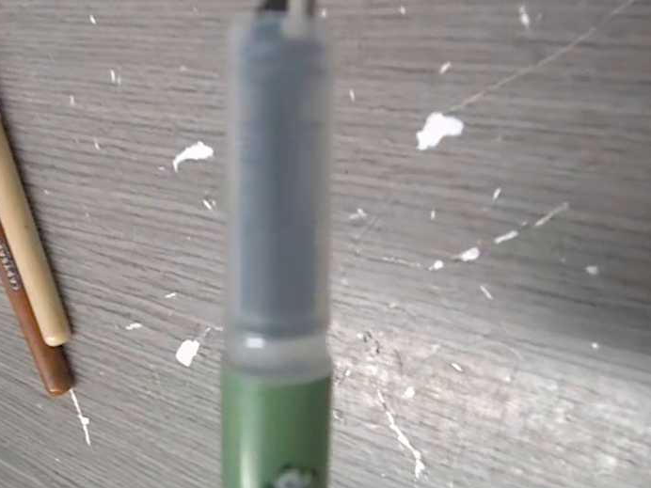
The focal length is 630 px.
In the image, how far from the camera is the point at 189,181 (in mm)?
194

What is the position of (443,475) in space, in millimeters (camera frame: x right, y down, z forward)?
(31, 59, 167)

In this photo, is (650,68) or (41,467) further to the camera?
(41,467)

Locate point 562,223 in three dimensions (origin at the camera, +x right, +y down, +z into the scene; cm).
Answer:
(5.1, -0.3, 14.4)

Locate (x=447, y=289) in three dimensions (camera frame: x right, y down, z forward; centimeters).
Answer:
(2.9, 1.1, 15.9)

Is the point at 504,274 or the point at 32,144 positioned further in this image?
the point at 32,144

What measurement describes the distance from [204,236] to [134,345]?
0.053 meters

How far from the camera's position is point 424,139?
15.6 cm

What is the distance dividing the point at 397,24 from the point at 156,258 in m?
0.103

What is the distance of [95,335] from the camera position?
0.229 m

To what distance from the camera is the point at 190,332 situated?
205mm

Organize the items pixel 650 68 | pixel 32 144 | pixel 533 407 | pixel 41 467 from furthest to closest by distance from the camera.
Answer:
pixel 41 467, pixel 32 144, pixel 533 407, pixel 650 68

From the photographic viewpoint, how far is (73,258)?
228 mm

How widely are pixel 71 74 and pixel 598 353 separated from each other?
17.7 cm

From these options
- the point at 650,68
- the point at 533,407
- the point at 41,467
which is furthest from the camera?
the point at 41,467

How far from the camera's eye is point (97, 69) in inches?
8.09

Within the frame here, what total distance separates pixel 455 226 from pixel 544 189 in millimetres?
21

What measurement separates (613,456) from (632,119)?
0.226 ft

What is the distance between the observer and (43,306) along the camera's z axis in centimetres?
22.7

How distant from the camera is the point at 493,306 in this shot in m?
0.154

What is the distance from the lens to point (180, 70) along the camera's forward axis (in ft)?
0.621

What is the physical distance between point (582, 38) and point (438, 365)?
0.076m

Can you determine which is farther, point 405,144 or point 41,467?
point 41,467
